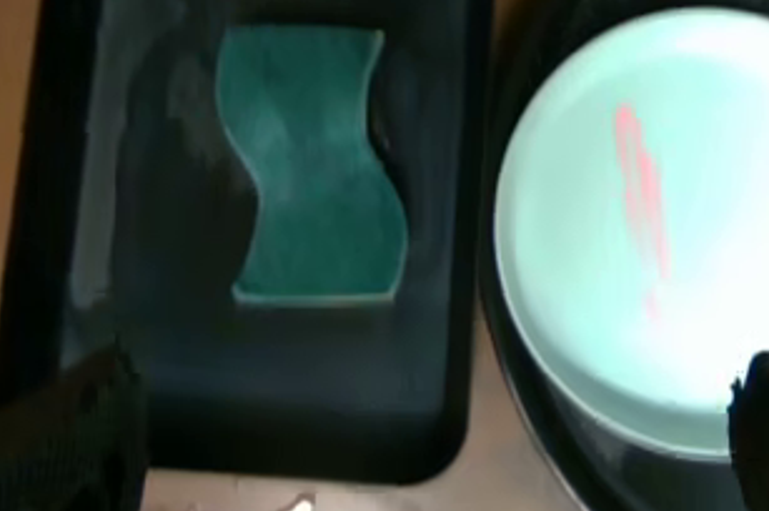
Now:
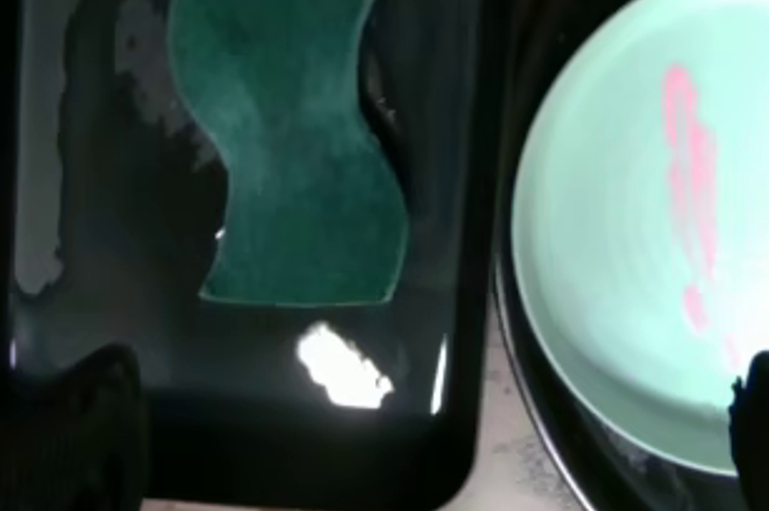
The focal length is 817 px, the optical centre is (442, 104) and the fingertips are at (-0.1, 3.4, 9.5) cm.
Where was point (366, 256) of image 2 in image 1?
[374, 257]
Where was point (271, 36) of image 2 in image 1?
[300, 75]
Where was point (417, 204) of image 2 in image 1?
[415, 223]
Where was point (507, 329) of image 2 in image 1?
[493, 329]
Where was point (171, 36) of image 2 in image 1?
[219, 78]
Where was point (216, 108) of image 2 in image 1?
[252, 135]
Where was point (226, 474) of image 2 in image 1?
[255, 444]
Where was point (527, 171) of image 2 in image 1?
[504, 193]
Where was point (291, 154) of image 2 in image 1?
[313, 171]
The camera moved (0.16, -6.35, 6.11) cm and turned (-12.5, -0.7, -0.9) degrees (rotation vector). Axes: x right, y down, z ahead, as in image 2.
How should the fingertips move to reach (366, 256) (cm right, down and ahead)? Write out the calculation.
Same point in image 1: (374, 257)
Lens distortion: small
Without the rotation = (374, 257) rotated by (12.5, 0.7, 0.9) degrees = (384, 76)
Shift in y = 76 − 256 = -180 px
Pixels from centre = 76 − 104 = -28 px
Depth = (focal length × move down − pixels from centre × move ahead) / shift = (817 × (-6.35) − (-28) × 6.11) / (-180) = (-5187.95 − (-171.08)) / (-180) = -5016.87 / (-180) = 27.9 cm
Right of the camera = (x − centre x) × depth / focal length = (366 − 442) × 27.9 / 817 = -2.6 cm
Down from the camera = (y − centre y) × depth / focal length = (256 − 104) × 27.9 / 817 = 5.2 cm
Offset = (right, down, depth) − fingertips = (-2.6, 5.2, 27.9) − (-0.1, 3.4, 9.5) = (-2.5, 1.8, 18.4) cm
If I closed now, would that point be between the fingertips? no
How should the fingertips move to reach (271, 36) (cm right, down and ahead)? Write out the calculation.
Same point in image 1: (300, 75)
Lens distortion: small
Without the rotation = (300, 75) rotated by (12.5, 0.7, 0.9) degrees = (308, -110)
Shift in y = -110 − 36 = -146 px
Pixels from centre = -110 − 104 = -214 px
Depth = (focal length × move down − pixels from centre × move ahead) / shift = (817 × (-6.35) − (-214) × 6.11) / (-146) = (-5187.95 − (-1307.54)) / (-146) = -3880.41 / (-146) = 26.6 cm
Right of the camera = (x − centre x) × depth / focal length = (271 − 442) × 26.6 / 817 = -5.6 cm
Down from the camera = (y − centre y) × depth / focal length = (36 − 104) × 26.6 / 817 = -2.2 cm
Offset = (right, down, depth) − fingertips = (-5.6, -2.2, 26.6) − (-0.1, 3.4, 9.5) = (-5.5, -5.6, 17.1) cm
If I closed now, would that point be between the fingertips? no
